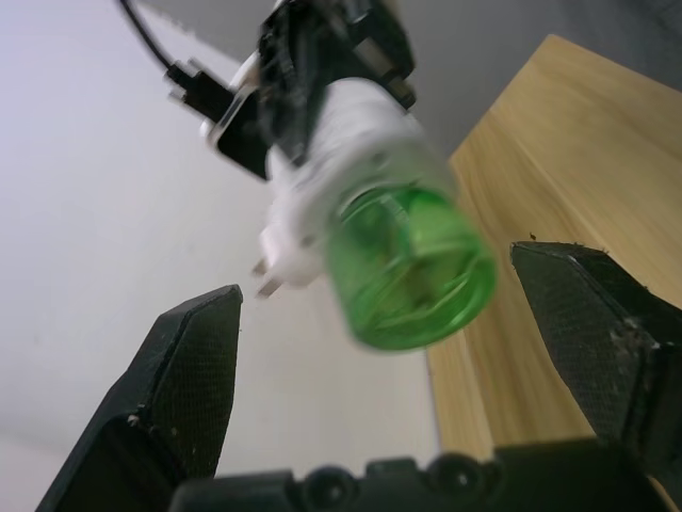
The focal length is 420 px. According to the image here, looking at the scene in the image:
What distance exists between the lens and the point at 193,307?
86 mm

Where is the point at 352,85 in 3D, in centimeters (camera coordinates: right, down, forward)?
(0.4, -5.8, 14.4)

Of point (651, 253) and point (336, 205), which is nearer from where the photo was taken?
point (336, 205)

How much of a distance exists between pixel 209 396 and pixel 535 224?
397 mm

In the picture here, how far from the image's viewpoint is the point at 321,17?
168mm

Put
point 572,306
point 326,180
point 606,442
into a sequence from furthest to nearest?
point 326,180
point 572,306
point 606,442

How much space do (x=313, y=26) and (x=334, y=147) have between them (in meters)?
0.08

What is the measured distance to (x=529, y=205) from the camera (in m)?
0.43

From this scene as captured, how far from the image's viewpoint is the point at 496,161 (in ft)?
1.67

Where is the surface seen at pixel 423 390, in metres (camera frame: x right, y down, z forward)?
(0.092, 0.152, 0.468)

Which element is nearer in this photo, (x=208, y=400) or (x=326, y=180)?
(x=208, y=400)

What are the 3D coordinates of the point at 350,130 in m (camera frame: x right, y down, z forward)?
(0.003, -0.037, 0.123)

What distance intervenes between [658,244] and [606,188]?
0.265 feet

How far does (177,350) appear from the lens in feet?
0.24

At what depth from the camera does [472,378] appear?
38.9 centimetres

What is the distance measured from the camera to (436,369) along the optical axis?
0.44m

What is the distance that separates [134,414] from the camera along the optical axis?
6.2 cm

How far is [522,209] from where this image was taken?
1.423ft

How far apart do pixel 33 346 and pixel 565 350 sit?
12.48 inches

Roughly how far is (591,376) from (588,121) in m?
0.42

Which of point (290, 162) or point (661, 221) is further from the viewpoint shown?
point (661, 221)

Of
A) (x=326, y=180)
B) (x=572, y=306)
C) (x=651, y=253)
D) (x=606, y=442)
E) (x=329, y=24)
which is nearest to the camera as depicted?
(x=606, y=442)
